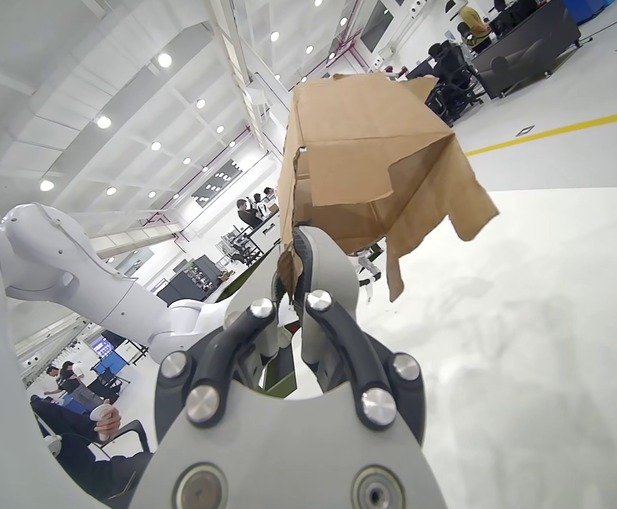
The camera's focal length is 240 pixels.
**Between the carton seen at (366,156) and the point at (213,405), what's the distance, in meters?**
Going straight from the carton seen at (366,156) to the point at (213,405) covers 0.117 meters.

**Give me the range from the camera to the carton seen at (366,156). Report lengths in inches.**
The z-distance from the camera to the carton seen at (366,156) is 4.6 inches.

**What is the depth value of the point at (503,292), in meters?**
The distance between the lens and the point at (503,292) is 0.319 meters.

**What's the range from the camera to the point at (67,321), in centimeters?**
The point at (67,321) is at a depth of 355.9 centimeters.

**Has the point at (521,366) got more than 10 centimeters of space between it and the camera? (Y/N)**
Y

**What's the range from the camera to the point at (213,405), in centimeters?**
From where the picture was taken, the point at (213,405) is about 5.7 centimeters away.

